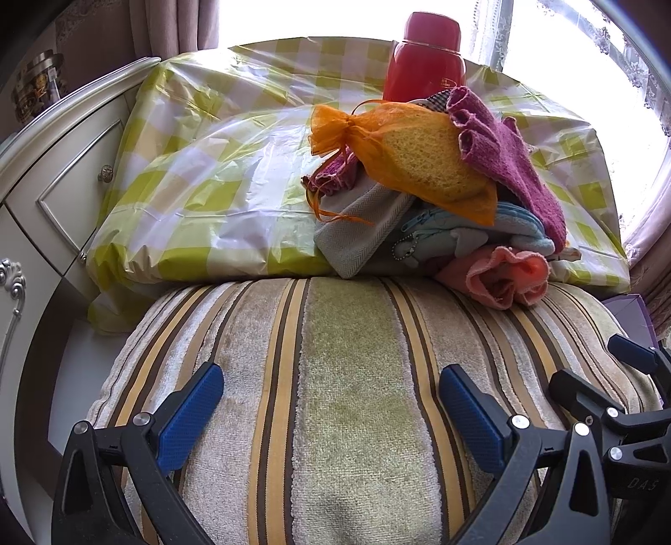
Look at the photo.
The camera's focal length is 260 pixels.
Question: Which is nearest the camera out of pixel <511, 297> and pixel <472, 394>?
A: pixel <511, 297> B: pixel <472, 394>
Answer: B: pixel <472, 394>

Question: Pixel <224, 365> and pixel <511, 297>: distance?
A: 17.4 centimetres B: 2.5 centimetres C: 4.8 centimetres D: 9.2 centimetres
Answer: A: 17.4 centimetres

Question: What's the z-distance of pixel <303, 122> from the camera?
A: 20.2 centimetres B: 36.8 centimetres C: 123.1 centimetres D: 67.3 centimetres
Answer: B: 36.8 centimetres

Question: Please determine how far apart pixel <472, 394> and pixel <303, 122> are.
A: 72.6 centimetres B: 44.2 centimetres
Answer: B: 44.2 centimetres

Question: distance from camera to pixel <319, 362>?
A: 6.0 centimetres B: 11.9 centimetres C: 47.2 centimetres D: 23.7 centimetres
Answer: B: 11.9 centimetres

Question: Distance of pixel <224, 365> from the lens?
A: 20.7 centimetres B: 11.8 centimetres C: 36.2 centimetres
Answer: B: 11.8 centimetres

Question: Okay, pixel <147, 360> versus pixel <319, 176>: which one's closer to the camera?
A: pixel <319, 176> B: pixel <147, 360>
Answer: B: pixel <147, 360>

Question: How far is pixel <319, 362> from pixel <319, 176>?
A: 10.3 centimetres B: 25.5 centimetres C: 16.2 centimetres D: 40.2 centimetres
Answer: C: 16.2 centimetres

